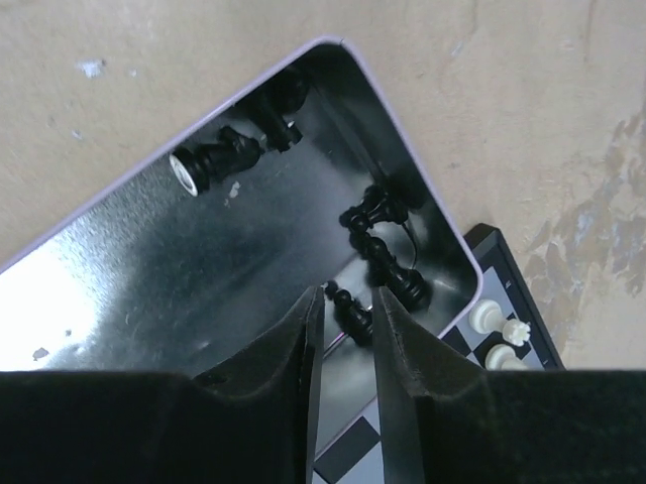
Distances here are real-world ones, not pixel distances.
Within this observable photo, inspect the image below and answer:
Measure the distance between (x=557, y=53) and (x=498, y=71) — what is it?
0.137 feet

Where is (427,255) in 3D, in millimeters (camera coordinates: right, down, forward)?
(47, 6, 192)

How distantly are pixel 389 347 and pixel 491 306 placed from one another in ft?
0.440

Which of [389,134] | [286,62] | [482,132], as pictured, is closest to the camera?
[286,62]

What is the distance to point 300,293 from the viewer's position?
0.194m

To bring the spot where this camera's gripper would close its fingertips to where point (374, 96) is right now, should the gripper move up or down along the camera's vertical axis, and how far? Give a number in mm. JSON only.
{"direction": "up", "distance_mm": 64}

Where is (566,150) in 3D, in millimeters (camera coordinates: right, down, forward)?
(138, -52, 239)

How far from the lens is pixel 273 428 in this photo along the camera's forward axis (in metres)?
0.062

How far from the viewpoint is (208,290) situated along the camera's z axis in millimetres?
180

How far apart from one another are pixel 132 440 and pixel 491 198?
223mm

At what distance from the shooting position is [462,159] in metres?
0.215

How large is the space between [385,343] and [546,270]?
0.619 feet

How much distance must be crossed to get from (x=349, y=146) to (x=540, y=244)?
0.137 meters

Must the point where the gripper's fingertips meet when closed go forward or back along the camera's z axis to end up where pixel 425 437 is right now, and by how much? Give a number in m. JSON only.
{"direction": "back", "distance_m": 0.097}

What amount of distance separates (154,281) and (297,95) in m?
0.088

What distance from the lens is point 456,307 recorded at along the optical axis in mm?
172

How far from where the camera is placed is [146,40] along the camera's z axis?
156mm

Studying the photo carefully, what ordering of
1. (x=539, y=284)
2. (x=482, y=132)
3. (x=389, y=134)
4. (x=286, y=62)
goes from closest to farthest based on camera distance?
(x=286, y=62) < (x=389, y=134) < (x=482, y=132) < (x=539, y=284)

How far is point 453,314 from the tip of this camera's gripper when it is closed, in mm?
50

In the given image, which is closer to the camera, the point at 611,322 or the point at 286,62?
the point at 286,62

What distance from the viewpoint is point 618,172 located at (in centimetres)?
26.0

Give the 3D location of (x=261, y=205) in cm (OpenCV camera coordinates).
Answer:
(-2.4, -1.5, 18.0)

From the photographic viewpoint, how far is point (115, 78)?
154 mm

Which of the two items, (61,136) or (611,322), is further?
(611,322)

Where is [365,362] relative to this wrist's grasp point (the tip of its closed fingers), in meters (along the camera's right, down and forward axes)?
(0.010, 0.034, 0.038)

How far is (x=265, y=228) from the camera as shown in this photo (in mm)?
183
